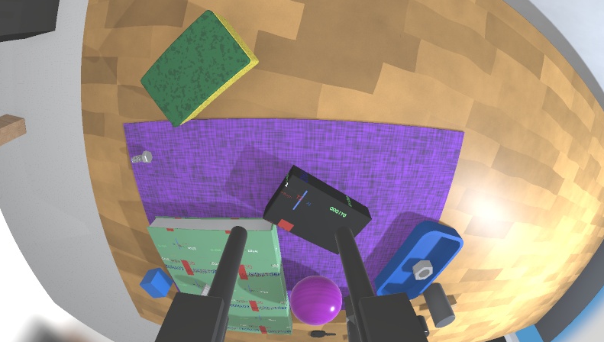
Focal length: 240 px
So is the sponge at <198, 68> further from the camera than 40 cm, would you say? no
How much farther away does the spot at pixel <499, 340> sit than the ball at <315, 300>? approximately 40.1 cm
I want to know how far the box at <314, 210> is from the camera. approximately 22.7 cm
What's the range from the camera to the book at <256, 275>? approximately 27.0 cm
What's the length of the vector from the tray at <426, 251> to the box at <314, 210>? approximately 17.7 cm
For the log: distance between the bolt at <143, 157> and the sponge at <198, 68>? approximately 12.6 cm
Find the depth of the bolt at <143, 157>. approximately 21.9 cm
